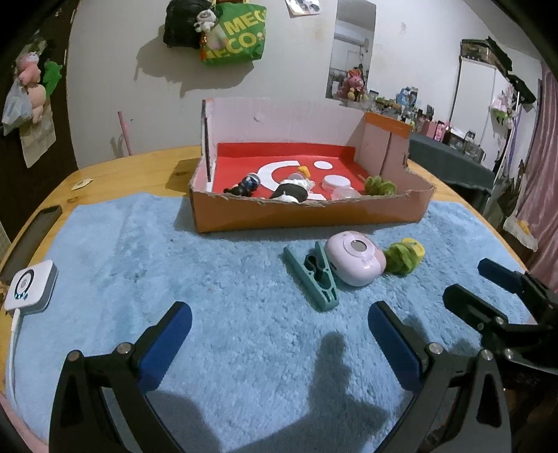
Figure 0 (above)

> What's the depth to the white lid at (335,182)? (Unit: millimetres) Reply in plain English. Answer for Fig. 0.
The camera is 274 mm from the white lid at (335,182).
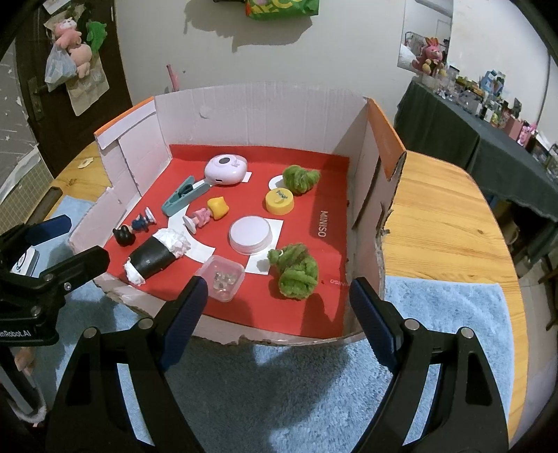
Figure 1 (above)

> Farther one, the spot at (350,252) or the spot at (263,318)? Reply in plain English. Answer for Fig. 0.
The spot at (350,252), by depth.
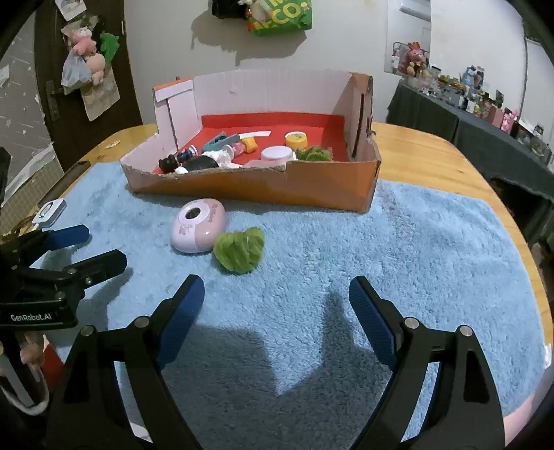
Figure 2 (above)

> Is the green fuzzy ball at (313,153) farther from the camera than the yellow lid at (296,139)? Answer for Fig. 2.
no
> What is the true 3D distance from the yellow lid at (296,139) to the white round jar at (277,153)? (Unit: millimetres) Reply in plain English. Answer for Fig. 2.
It's about 54 mm.
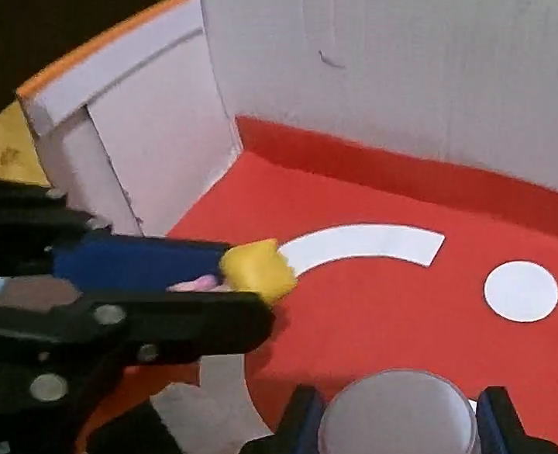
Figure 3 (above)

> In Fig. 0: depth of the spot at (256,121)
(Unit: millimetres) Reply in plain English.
I'd estimate 315 mm.
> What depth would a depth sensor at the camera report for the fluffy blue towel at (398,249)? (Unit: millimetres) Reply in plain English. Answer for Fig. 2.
Close to 154 mm.
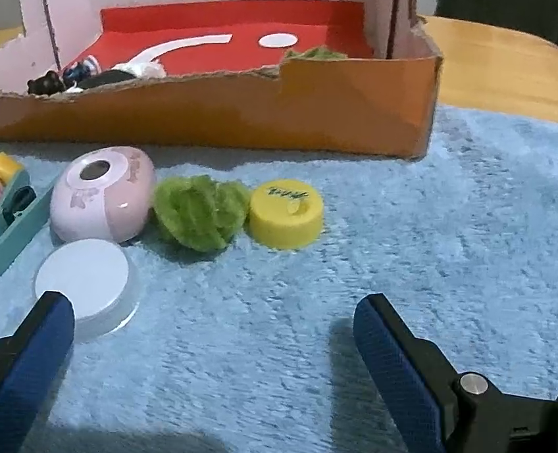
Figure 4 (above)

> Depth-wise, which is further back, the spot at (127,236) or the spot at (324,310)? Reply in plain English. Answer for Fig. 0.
The more distant is the spot at (127,236).
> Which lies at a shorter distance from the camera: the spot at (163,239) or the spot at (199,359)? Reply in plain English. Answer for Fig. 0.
The nearer one is the spot at (199,359).
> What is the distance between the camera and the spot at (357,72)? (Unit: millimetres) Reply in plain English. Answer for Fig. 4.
Somewhere near 158 mm.
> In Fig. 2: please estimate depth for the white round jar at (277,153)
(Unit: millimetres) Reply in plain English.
Estimated at 248 mm.
